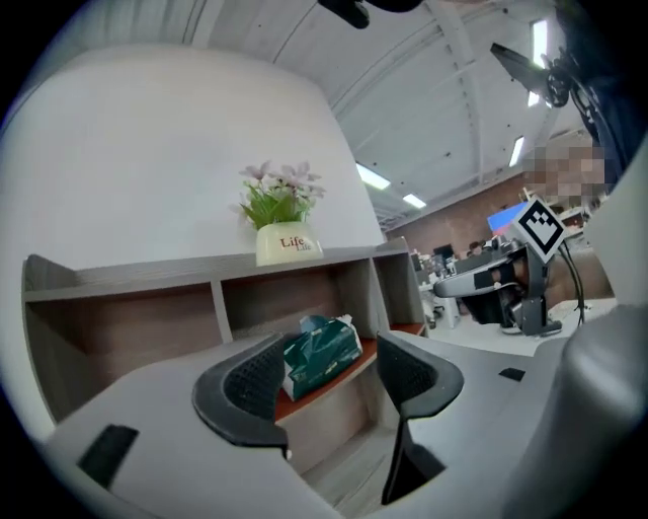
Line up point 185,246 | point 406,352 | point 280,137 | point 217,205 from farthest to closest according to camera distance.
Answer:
point 280,137, point 217,205, point 185,246, point 406,352

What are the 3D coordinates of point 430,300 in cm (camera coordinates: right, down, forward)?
(183.2, 76.1, 235.7)

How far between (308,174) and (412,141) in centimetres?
257.6

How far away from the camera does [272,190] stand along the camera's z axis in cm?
23.2

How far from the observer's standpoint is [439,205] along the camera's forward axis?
3597 mm

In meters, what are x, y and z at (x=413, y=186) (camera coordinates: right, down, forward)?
(1.890, -1.574, 2.915)

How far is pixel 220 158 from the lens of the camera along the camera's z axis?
30.3cm

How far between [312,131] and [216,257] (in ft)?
2.284

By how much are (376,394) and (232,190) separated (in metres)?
0.691

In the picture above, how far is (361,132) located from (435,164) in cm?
181.8

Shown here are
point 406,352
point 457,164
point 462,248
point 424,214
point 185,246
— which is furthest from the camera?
point 424,214

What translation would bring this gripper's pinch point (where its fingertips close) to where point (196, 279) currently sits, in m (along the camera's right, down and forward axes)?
(-0.154, -0.029, 0.030)

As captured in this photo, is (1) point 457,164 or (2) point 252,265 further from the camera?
(1) point 457,164

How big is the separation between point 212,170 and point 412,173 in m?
3.278

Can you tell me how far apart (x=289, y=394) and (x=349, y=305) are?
0.266m

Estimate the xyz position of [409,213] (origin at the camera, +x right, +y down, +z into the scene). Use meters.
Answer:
(2.385, -1.289, 4.039)

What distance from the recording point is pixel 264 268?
198mm

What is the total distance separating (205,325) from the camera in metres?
0.212

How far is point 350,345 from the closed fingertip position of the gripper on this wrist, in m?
0.211

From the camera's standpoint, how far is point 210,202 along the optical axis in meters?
0.273

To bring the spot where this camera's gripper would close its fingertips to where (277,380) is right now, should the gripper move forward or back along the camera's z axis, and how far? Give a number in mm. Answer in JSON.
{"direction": "back", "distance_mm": 18}

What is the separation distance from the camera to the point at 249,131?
37.8 cm

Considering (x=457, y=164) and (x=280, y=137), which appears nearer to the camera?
(x=280, y=137)

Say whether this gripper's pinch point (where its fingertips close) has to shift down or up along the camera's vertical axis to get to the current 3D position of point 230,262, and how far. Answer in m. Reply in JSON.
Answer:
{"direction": "up", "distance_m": 0.045}

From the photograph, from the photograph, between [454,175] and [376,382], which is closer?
[376,382]

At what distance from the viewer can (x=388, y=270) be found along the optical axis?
0.579 m

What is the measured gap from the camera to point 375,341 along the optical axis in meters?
0.339
